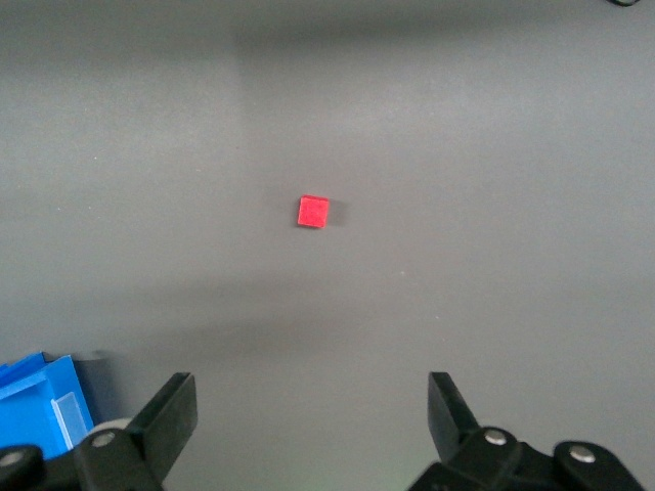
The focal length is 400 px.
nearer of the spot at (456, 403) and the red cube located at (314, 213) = The spot at (456, 403)
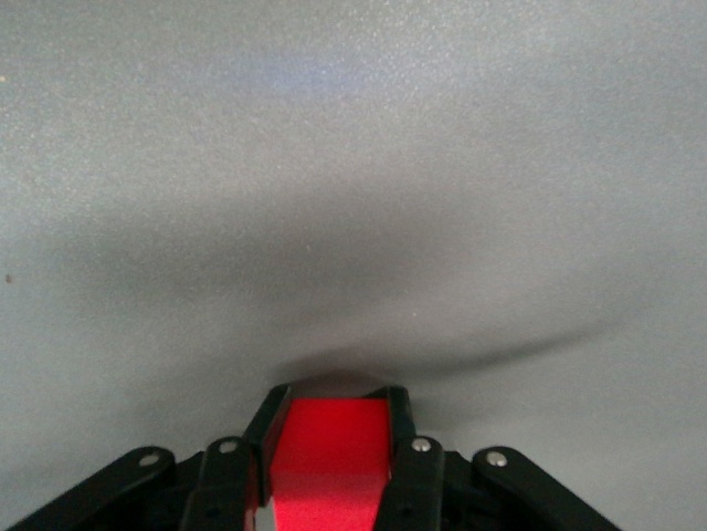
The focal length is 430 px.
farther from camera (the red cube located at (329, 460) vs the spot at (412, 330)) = The spot at (412, 330)
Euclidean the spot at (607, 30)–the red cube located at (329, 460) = 14.6 cm
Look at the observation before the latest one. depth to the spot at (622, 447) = 63.3 cm
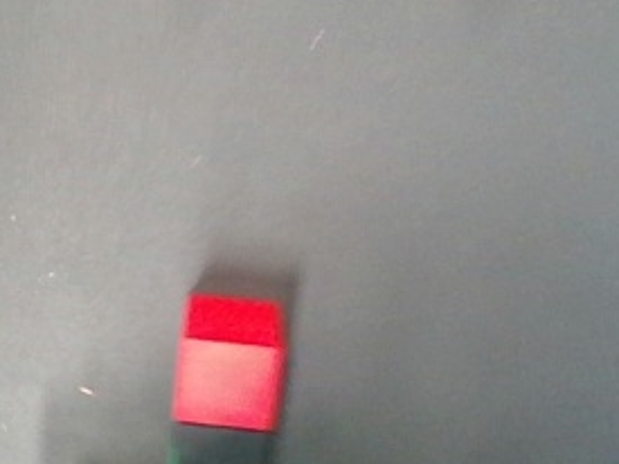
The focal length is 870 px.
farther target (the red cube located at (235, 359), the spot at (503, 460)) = The spot at (503, 460)
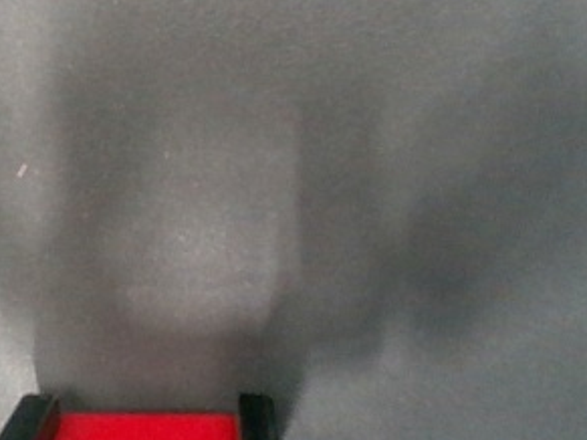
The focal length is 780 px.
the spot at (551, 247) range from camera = 15.0 cm
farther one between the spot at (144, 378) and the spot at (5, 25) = The spot at (144, 378)
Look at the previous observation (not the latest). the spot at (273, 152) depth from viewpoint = 31.6 cm
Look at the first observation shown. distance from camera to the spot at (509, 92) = 52.1 cm
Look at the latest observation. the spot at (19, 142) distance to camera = 13.3 cm
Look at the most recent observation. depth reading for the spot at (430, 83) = 13.7 cm
